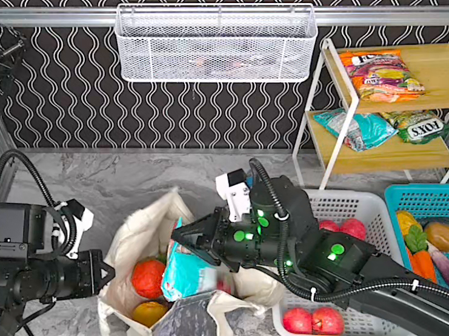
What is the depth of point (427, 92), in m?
0.84
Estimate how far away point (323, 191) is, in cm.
101.5
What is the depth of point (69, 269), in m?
0.63
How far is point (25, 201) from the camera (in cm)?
113.4
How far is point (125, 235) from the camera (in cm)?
77.0
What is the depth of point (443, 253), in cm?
101.7
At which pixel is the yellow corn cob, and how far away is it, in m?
(407, 220), 1.024 m
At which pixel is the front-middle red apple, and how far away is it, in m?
(326, 321), 0.864 m
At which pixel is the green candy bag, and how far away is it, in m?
(420, 126), 1.022 m
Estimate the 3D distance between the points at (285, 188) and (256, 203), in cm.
4.1
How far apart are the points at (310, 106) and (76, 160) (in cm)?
62.2
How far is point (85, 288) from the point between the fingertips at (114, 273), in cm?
10.6
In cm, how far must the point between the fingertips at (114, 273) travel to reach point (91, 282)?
10.9
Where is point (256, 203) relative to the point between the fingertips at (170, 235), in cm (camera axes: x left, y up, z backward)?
-11.4, 5.2, 15.0
